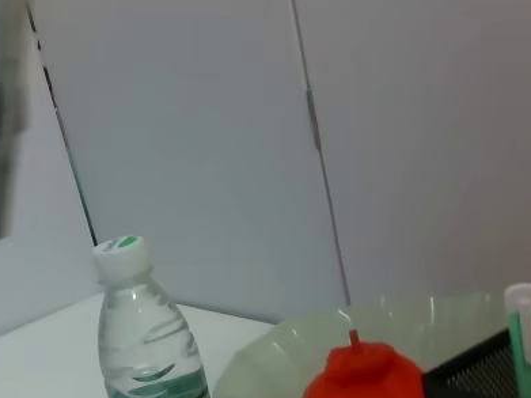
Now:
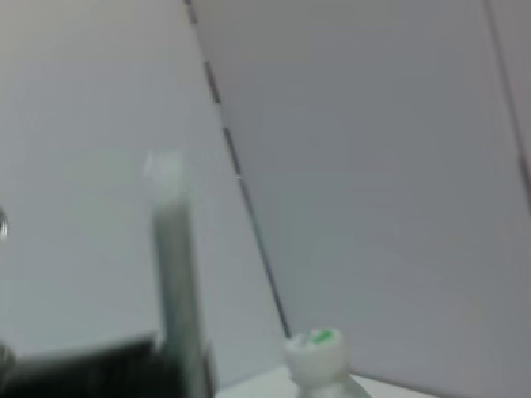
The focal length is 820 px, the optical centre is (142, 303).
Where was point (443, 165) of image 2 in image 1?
[239, 97]
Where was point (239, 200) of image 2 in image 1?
[54, 130]
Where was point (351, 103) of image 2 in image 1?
[158, 36]
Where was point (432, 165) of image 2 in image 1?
[230, 97]
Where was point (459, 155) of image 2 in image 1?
[253, 88]
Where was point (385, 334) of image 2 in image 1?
[189, 259]
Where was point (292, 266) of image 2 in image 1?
[106, 197]
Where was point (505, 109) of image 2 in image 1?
[291, 45]
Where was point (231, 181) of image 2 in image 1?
[46, 111]
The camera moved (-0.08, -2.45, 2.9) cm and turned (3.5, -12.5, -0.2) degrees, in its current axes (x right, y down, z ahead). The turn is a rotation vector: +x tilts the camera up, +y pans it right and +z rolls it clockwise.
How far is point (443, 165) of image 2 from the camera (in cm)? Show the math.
Same point in image 1: (239, 97)
Lens distortion: small
With the camera's turn undone = (239, 97) rotated by (-3.5, 12.5, 0.2) degrees = (426, 141)
Parallax in y = 141 − 165 = -24 px
Pixels from centre = 141 − 303 = -162 px
Depth = (focal length × move down − pixels from centre × move ahead) / parallax = (820 × (-2.45) − (-162) × 2.9) / (-24) = (-2009 − (-469.8)) / (-24) = -1539.2 / (-24) = 64.1 cm
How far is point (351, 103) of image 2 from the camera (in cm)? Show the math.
Same point in image 1: (158, 36)
Lens distortion: small
With the camera's turn undone = (158, 36) rotated by (-3.5, 12.5, 0.2) degrees = (340, 84)
Parallax in y = 84 − 103 = -19 px
Pixels from centre = 84 − 303 = -219 px
Depth = (focal length × move down − pixels from centre × move ahead) / parallax = (820 × (-2.45) − (-219) × 2.9) / (-19) = (-2009 − (-635.1)) / (-19) = -1373.9 / (-19) = 72.3 cm
